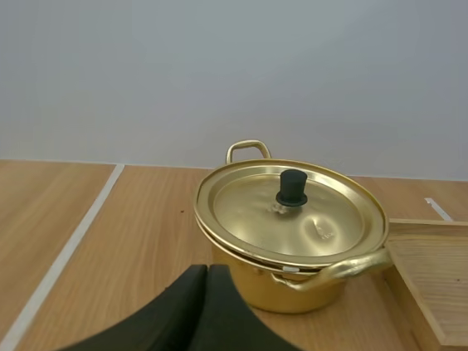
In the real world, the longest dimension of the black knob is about 32 mm.
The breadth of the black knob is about 20 mm.
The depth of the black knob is 273 mm.
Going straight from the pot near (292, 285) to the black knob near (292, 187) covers 83 mm.
